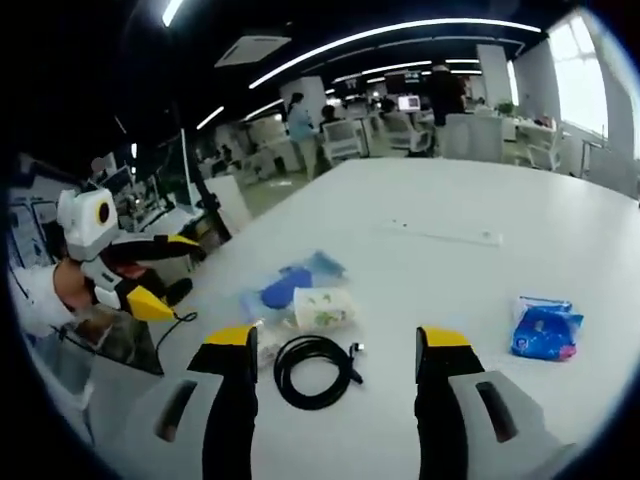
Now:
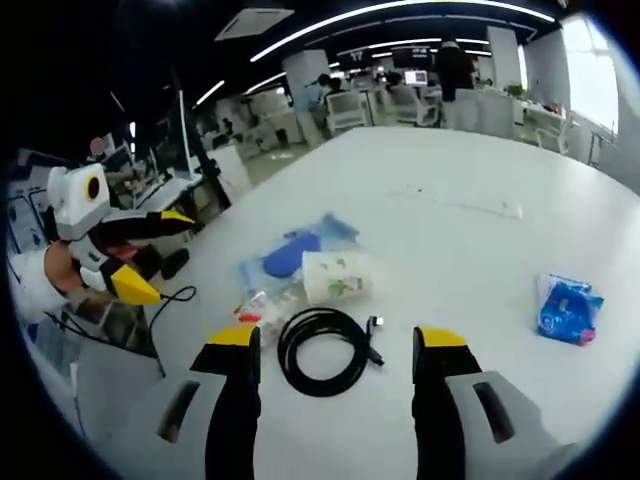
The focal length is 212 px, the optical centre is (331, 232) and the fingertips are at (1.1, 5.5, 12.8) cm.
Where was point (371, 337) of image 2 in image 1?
[353, 360]
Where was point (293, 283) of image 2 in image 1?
[286, 314]
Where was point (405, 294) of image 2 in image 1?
[384, 323]
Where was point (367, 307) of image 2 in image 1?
[350, 335]
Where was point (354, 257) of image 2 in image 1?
[339, 293]
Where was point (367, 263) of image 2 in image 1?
[350, 297]
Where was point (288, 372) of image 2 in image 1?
[283, 389]
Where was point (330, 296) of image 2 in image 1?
[318, 325]
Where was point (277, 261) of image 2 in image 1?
[273, 294]
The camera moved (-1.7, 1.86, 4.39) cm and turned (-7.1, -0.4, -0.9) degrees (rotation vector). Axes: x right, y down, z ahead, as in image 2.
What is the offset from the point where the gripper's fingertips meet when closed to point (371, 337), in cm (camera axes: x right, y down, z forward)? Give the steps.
In image 1: (353, 360)
Lens distortion: large, but it mostly cancels out here
Corrected for the turn = (353, 360) rotated by (7.1, 0.4, 0.9) degrees = (351, 327)
Parallax in x = 351 - 371 = -20 px
Pixels from centre = 351 - 331 = 20 px
Depth = (focal length * move right - pixels from centre * move ahead) / parallax = (212 * (-1.7) - 20 * 4.39) / (-20) = (-360.4 - 87.8) / (-20) = -448.2 / (-20) = 22.4 cm
Right of the camera: about 4.6 cm
Down from the camera: about 12.3 cm
Offset = (right, down, depth) - fingertips = (4.6, 12.3, 22.4) - (1.1, 5.5, 12.8) = (3.5, 6.8, 9.6) cm
Would closing now pinch that exact spot? no
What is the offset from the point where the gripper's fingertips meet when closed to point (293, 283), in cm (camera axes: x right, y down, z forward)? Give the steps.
In image 1: (286, 314)
Lens distortion: small
Corrected for the turn = (286, 314) rotated by (7.1, 0.4, 0.9) degrees = (288, 284)
Parallax in x = 288 - 293 = -5 px, too small to triangulate
Depth by eye: about 30.2 cm
Right of the camera: about -5.6 cm
Down from the camera: about 7.5 cm
Offset = (right, down, depth) - fingertips = (-5.6, 7.5, 30.2) - (1.1, 5.5, 12.8) = (-6.7, 2.0, 17.4) cm
Would closing now pinch that exact spot? no
